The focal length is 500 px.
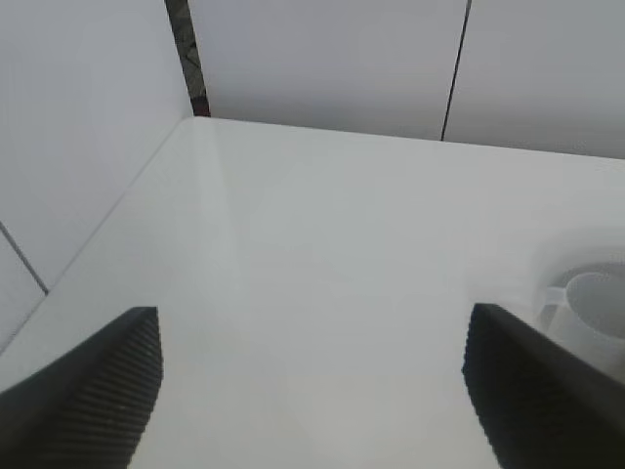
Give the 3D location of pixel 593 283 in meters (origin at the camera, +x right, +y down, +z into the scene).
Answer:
(0.277, 0.063, 0.508)

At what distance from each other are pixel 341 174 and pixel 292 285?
19.1 cm

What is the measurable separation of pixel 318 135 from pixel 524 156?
28.0 centimetres

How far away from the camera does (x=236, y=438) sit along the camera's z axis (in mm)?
416

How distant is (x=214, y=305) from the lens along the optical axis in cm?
50.8

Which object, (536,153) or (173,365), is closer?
(173,365)

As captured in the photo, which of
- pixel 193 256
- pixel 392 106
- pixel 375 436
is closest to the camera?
pixel 375 436

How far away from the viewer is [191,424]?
0.42 meters

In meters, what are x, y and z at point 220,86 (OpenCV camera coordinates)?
(-0.163, -0.225, 0.840)

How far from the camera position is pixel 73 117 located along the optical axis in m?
0.54

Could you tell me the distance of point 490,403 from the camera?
0.11m

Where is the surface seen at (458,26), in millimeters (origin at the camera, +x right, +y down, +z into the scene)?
(189, -261, 679)

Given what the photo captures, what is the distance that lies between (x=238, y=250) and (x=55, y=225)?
19.1cm

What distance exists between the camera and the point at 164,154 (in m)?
0.71

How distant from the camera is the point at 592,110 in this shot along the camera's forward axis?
0.73m

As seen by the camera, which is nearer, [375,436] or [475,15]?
[375,436]

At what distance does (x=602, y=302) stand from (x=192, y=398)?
0.40 meters

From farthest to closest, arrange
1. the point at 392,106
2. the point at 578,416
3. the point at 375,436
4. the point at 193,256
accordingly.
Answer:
the point at 392,106 → the point at 193,256 → the point at 375,436 → the point at 578,416

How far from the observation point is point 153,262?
553 millimetres

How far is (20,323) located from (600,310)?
0.56 meters

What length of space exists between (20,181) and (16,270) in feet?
0.28

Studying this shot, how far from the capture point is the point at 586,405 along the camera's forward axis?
0.250ft

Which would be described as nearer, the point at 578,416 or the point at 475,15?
the point at 578,416
